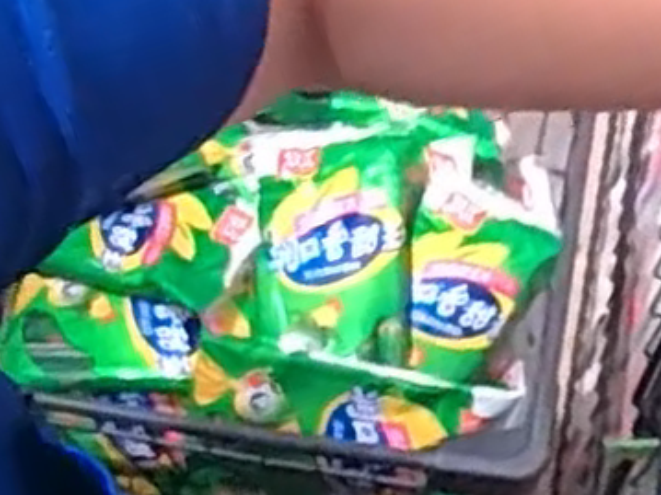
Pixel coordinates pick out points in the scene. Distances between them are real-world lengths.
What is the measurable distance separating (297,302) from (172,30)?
0.50m

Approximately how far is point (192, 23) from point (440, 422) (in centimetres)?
48.1

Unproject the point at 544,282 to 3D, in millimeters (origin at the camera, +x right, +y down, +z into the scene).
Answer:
(146, 24, 849)

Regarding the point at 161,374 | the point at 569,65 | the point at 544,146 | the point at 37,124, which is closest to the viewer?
the point at 37,124

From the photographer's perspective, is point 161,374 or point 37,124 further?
point 161,374

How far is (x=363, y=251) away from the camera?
0.80 metres

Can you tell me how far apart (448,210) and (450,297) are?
6.1cm

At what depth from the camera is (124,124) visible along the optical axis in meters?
0.30

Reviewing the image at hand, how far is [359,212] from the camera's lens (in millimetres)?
800

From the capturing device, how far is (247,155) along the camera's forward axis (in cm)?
85.6

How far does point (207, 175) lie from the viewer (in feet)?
2.80

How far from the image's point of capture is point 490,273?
819mm

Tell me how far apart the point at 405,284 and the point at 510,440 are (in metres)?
0.14

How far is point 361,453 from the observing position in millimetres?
700

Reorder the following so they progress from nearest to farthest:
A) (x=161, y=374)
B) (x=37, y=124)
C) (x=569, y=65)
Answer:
(x=37, y=124)
(x=569, y=65)
(x=161, y=374)

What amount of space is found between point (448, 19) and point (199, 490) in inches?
21.88

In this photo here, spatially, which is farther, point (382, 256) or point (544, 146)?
point (544, 146)

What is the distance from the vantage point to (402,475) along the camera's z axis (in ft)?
2.39

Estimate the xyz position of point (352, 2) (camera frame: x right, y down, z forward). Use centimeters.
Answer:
(0.6, -6.8, 34.1)

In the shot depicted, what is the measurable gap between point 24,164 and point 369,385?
492 millimetres

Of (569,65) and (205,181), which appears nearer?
(569,65)

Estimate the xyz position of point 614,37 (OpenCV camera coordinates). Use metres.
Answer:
(0.078, -0.058, 0.343)

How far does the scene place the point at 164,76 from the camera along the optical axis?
0.30 m
